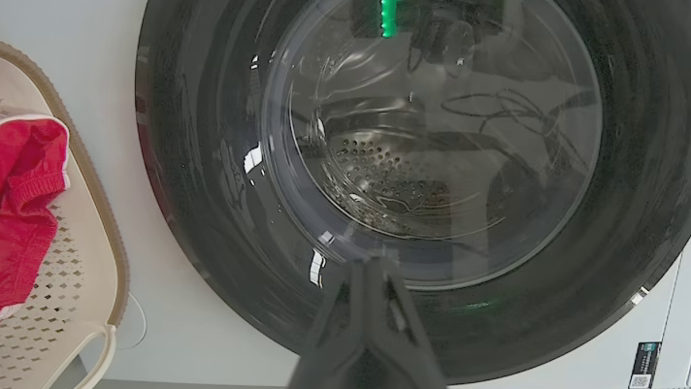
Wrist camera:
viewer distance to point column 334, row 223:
50.6 centimetres
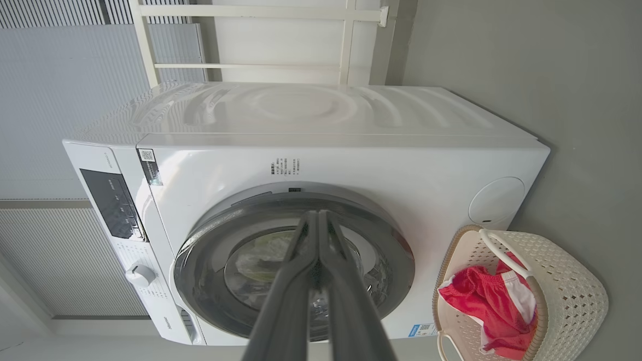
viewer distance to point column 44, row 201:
143.0 centimetres
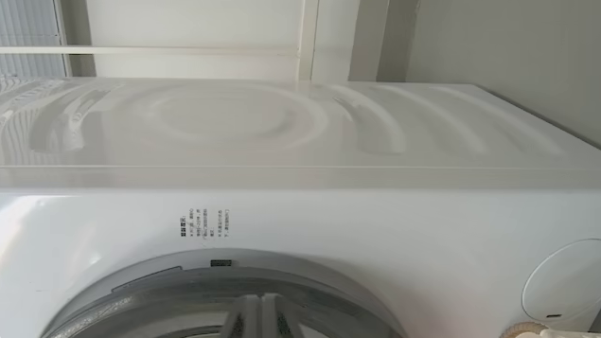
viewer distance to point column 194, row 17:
131.4 centimetres
